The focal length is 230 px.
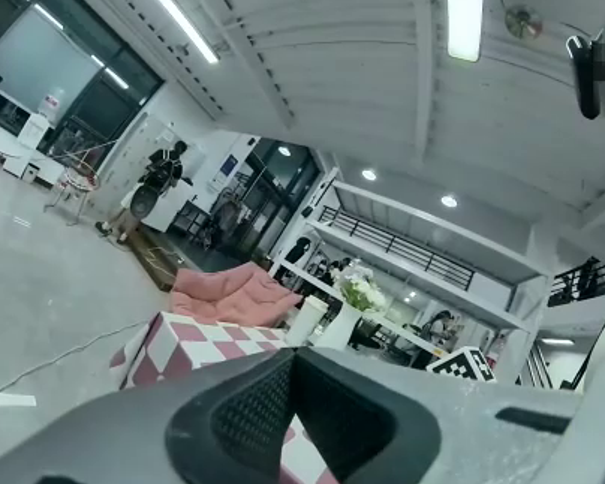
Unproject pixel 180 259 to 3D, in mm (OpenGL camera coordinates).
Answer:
(-1807, -274, -3089)

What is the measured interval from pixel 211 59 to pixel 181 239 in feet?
11.408

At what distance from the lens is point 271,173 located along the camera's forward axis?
647.8 cm

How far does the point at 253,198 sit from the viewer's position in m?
6.136

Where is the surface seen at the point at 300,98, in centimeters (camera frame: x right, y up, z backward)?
(-1.3, 191.2, -270.4)

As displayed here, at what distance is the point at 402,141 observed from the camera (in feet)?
8.174

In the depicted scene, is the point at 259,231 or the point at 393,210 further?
the point at 259,231

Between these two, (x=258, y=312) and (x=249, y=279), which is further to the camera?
(x=249, y=279)

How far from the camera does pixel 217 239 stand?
528.8cm

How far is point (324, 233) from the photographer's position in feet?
6.707

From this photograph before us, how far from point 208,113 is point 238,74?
147.9cm

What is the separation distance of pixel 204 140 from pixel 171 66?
1.531 metres

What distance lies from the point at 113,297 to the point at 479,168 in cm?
383.3

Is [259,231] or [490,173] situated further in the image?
[259,231]

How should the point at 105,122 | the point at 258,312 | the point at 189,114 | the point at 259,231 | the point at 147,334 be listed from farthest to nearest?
1. the point at 259,231
2. the point at 189,114
3. the point at 105,122
4. the point at 258,312
5. the point at 147,334

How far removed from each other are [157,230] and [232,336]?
405.2 cm

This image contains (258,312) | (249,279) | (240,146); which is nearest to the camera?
(258,312)

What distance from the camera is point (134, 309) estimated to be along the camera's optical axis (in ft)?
5.367

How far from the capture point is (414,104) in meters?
1.900

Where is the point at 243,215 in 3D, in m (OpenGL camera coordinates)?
(-1.583, 0.725, -5.908)

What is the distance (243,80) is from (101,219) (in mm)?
3041

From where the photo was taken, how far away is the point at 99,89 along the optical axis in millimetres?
2364

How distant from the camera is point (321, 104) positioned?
2629 millimetres
